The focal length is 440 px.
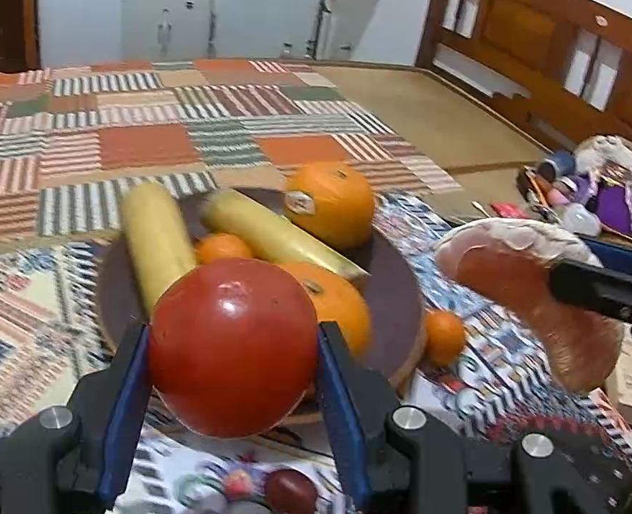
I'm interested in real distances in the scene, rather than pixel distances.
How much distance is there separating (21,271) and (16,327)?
5.0 centimetres

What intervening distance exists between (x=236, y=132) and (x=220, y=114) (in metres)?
0.10

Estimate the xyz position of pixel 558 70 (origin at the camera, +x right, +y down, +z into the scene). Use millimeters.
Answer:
(799, -557, 1166)

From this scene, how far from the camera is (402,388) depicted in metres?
0.25

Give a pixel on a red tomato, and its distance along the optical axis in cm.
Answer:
(232,346), 10.0 cm

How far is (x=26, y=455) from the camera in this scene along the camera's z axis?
0.06 meters

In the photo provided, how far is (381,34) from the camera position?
1864 mm

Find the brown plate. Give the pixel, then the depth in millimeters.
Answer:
[400, 312], 264 millimeters

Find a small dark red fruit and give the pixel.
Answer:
[290,492]

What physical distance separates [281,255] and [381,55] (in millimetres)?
1925

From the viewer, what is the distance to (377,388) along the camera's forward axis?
0.09m

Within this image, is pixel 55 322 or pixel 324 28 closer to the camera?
pixel 55 322

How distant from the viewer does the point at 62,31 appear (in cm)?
156.3

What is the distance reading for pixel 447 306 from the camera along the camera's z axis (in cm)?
30.8

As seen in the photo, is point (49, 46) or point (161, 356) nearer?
point (161, 356)

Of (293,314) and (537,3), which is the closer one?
(293,314)

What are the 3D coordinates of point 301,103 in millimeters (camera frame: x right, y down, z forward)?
(-30, -385, 1071)

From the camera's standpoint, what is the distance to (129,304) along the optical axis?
23.0cm

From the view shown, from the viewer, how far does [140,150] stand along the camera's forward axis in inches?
29.48

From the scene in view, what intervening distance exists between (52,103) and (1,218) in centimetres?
45.8
